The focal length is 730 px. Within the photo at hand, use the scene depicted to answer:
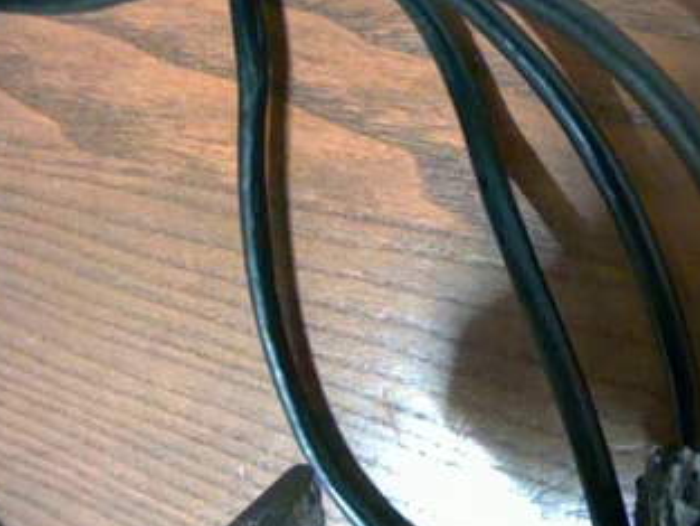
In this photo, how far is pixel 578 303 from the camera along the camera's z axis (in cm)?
10.5

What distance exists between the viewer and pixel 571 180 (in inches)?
4.11

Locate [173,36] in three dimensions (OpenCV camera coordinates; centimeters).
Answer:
(-3.2, -4.2, 14.1)

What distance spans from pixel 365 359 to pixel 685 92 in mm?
66

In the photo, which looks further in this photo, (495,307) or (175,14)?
(175,14)

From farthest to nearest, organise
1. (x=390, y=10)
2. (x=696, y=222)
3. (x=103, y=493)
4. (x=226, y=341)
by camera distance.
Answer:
(x=103, y=493)
(x=226, y=341)
(x=390, y=10)
(x=696, y=222)

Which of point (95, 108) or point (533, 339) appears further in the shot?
point (95, 108)

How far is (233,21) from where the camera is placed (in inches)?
5.15

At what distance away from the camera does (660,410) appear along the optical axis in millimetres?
100

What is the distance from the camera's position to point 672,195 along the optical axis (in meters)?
0.097

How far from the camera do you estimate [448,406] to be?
11.8cm

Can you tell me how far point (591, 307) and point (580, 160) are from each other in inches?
0.86

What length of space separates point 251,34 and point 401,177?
3.7 centimetres

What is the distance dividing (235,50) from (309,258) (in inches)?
1.51

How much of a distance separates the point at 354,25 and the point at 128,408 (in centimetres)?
8.9

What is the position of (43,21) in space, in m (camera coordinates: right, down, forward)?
(-0.061, -0.049, 0.158)

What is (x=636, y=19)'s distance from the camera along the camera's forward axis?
0.321ft

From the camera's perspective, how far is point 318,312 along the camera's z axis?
12.9 centimetres

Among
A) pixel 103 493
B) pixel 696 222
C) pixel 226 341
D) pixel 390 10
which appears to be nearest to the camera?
pixel 696 222

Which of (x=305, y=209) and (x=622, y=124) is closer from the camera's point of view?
(x=622, y=124)

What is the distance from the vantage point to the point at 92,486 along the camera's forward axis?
0.162 metres

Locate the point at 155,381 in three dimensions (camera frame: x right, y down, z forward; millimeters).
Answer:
(-37, 23, 150)

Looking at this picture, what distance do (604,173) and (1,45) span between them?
0.131m
